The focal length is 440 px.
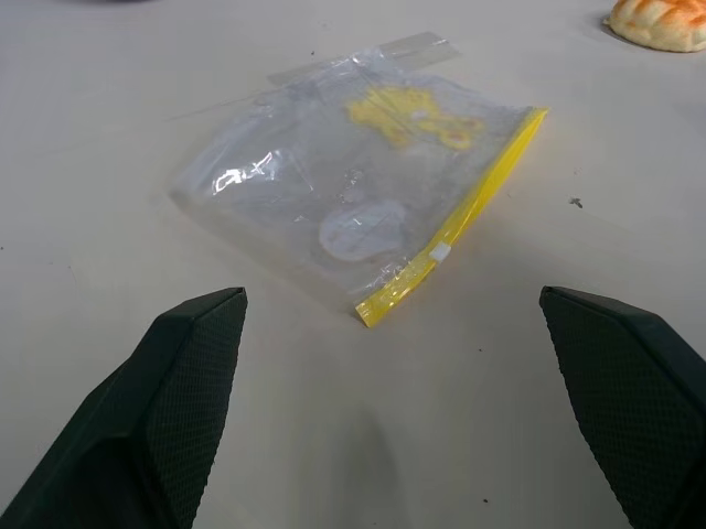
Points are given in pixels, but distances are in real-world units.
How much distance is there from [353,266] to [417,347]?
5.0 centimetres

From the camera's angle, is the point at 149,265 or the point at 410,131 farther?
the point at 410,131

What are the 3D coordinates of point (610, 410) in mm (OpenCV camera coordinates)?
(46, 25, 75)

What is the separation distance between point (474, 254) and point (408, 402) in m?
0.084

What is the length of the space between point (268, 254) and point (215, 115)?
0.122m

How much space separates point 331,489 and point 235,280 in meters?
0.097

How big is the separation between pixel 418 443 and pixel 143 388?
11.0cm

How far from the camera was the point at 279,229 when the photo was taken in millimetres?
214

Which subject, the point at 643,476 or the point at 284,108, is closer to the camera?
the point at 643,476

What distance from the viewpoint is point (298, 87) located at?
298 millimetres

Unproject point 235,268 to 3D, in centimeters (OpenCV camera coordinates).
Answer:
(-5.2, 0.0, 19.8)

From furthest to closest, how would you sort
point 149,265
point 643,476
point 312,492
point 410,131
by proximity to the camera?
point 410,131 > point 149,265 > point 312,492 > point 643,476

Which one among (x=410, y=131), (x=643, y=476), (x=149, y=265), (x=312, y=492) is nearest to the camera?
(x=643, y=476)

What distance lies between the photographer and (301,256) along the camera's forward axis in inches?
8.03

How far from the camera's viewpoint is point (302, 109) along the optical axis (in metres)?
0.280

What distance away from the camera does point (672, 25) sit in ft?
1.208

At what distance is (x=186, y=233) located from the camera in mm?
211

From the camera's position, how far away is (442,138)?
270 mm

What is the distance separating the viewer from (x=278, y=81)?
0.304m

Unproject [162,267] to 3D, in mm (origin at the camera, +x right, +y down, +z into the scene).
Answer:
(-85, 0, 197)

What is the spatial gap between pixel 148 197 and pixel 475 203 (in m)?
0.172

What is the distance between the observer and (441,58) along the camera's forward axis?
34.4cm

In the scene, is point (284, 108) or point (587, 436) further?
point (284, 108)
